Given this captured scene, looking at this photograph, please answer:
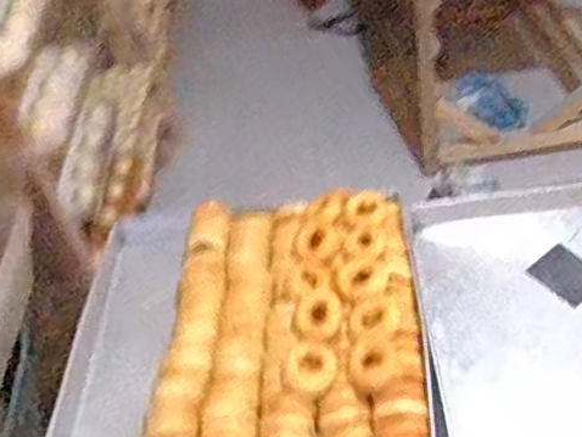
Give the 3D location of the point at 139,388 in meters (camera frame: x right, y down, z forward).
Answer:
(-0.219, 0.245, 1.061)

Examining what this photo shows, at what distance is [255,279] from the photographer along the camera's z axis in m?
1.105

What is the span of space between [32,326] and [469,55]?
1.829 m

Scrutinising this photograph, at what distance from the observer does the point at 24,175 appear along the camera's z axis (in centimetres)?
133.9

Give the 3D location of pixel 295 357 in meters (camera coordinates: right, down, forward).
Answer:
(0.008, 0.186, 0.969)

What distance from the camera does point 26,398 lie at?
1189 millimetres

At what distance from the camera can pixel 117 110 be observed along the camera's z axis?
186.1 centimetres

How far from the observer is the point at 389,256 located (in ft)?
3.451

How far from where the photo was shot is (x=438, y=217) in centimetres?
116.3

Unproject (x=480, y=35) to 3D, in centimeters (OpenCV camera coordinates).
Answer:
(70.4, -67.8, 247.9)

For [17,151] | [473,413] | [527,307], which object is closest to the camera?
[473,413]

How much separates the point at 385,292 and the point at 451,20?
69.05 inches

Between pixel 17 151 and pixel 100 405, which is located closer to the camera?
pixel 100 405

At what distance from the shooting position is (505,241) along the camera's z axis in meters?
1.122

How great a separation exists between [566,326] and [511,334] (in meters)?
0.085

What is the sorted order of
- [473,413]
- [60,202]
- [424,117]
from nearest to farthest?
1. [473,413]
2. [60,202]
3. [424,117]

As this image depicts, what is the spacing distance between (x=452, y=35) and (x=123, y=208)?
1.431 m

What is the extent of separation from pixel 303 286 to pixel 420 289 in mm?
182

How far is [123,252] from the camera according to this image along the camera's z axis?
127.0cm

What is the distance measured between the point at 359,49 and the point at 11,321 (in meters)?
1.809

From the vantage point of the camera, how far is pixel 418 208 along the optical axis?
3.831ft

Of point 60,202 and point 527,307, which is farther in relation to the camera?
point 60,202

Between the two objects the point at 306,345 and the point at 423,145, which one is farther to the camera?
the point at 423,145
